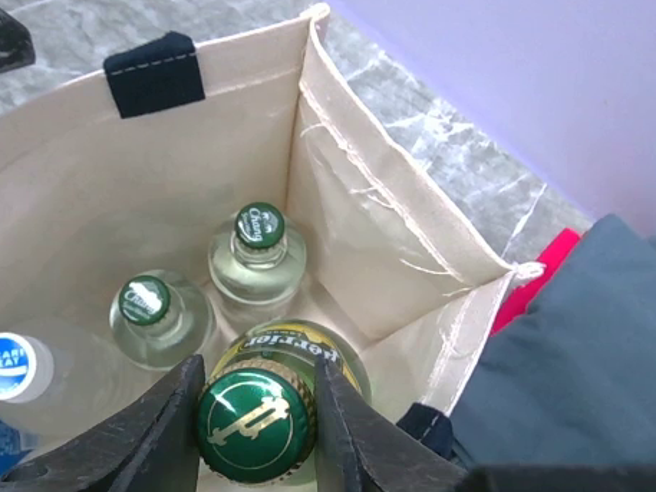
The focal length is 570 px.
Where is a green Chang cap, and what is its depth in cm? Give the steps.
Position in the image: (144, 299)
Endpoints: (118, 300), (170, 300)
Size in the image = 170 - 118 = 52 px
Real size: about 2.7 cm
Distance = focal length * real size / size in the image = 570 * 2.7 / 52 = 29.6 cm
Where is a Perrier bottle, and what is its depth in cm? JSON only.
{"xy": [256, 416], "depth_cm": 10.1}
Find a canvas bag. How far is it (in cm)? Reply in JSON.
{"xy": [29, 220], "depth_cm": 26.2}
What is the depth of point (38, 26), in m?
0.512
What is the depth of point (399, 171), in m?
0.228
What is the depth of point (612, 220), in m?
0.441
